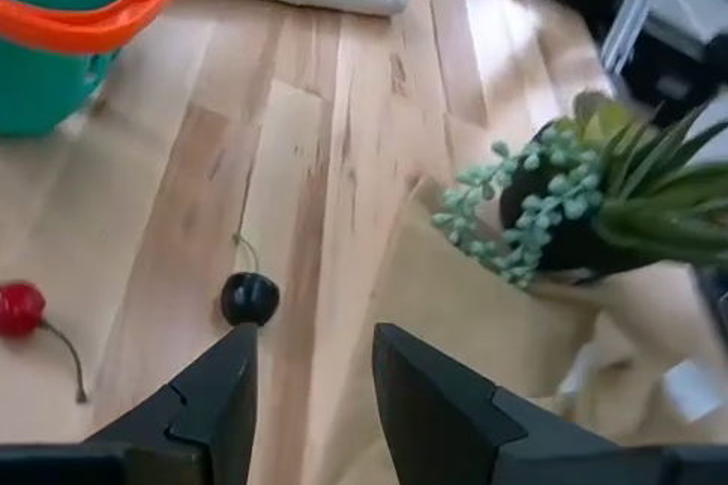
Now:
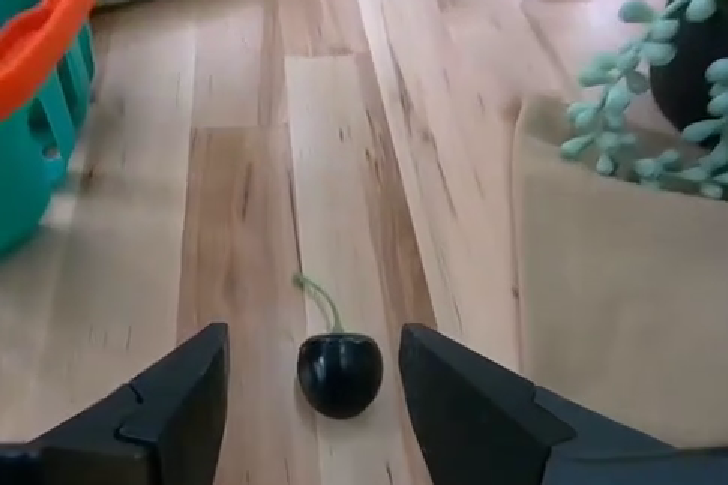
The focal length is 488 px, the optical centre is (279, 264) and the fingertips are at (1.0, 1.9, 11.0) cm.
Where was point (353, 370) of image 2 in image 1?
[260, 299]
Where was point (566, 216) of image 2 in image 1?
[420, 261]
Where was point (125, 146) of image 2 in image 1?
[135, 95]
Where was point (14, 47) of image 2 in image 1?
[127, 10]
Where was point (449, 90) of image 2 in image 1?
[377, 151]
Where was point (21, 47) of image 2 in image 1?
[134, 12]
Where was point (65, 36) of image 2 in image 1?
[157, 12]
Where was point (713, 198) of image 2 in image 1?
[505, 281]
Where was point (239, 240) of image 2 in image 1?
[203, 195]
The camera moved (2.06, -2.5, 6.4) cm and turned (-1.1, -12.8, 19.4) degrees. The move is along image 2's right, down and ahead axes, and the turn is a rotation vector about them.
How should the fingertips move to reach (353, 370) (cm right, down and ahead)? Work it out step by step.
Same point in image 1: (260, 299)
Lens distortion: small
Without the rotation = (260, 299) rotated by (1.1, 12.8, -19.4) degrees = (379, 276)
Shift in y = 276 - 370 = -94 px
Pixels from centre = 276 - 264 = 12 px
Depth = (focal length * move down - pixels from centre * move ahead) / shift = (488 * (-2.5) - 12 * 6.4) / (-94) = (-1220 - 76.8) / (-94) = -1296.8 / (-94) = 13.8 cm
Right of the camera = (x - centre x) * depth / focal length = (353 - 279) * 13.8 / 488 = 2.1 cm
Down from the camera = (y - centre y) * depth / focal length = (370 - 264) * 13.8 / 488 = 3.0 cm
Offset = (right, down, depth) - fingertips = (2.1, 3.0, 13.8) - (1.0, 1.9, 11.0) = (1.1, 1.1, 2.8) cm
Would closing now pinch that exact spot? no
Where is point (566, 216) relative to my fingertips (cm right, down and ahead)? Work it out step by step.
Same point in image 1: (420, 261)
Lens distortion: small
Without the rotation = (420, 261) rotated by (1.1, 12.8, -19.4) degrees = (535, 180)
Shift in y = 180 - 216 = -36 px
Pixels from centre = 180 - 264 = -84 px
Depth = (focal length * move down - pixels from centre * move ahead) / shift = (488 * (-2.5) - (-84) * 6.4) / (-36) = (-1220 - (-537.6)) / (-36) = -682.4 / (-36) = 19.0 cm
Right of the camera = (x - centre x) * depth / focal length = (566 - 279) * 19.0 / 488 = 11.2 cm
Down from the camera = (y - centre y) * depth / focal length = (216 - 264) * 19.0 / 488 = -1.9 cm
Offset = (right, down, depth) - fingertips = (11.2, -1.9, 19.0) - (1.0, 1.9, 11.0) = (10.2, -3.8, 8.0) cm
Would closing now pinch that exact spot? no
